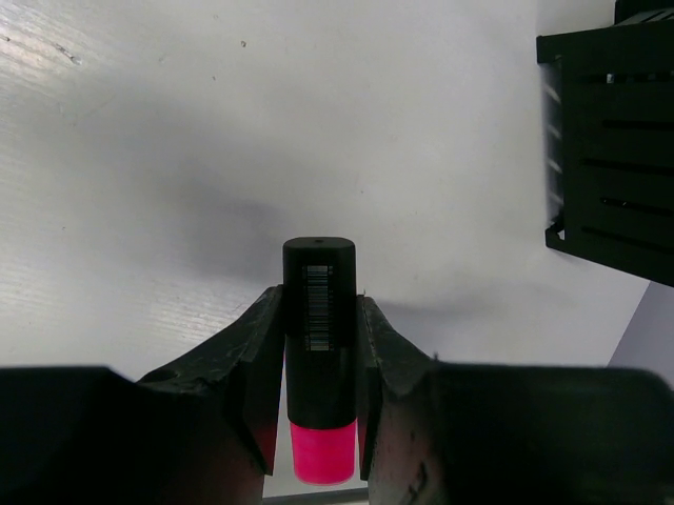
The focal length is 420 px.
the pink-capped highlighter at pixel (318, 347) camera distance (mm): 144
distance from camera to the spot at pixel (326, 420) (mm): 156
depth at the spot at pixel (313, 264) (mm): 134
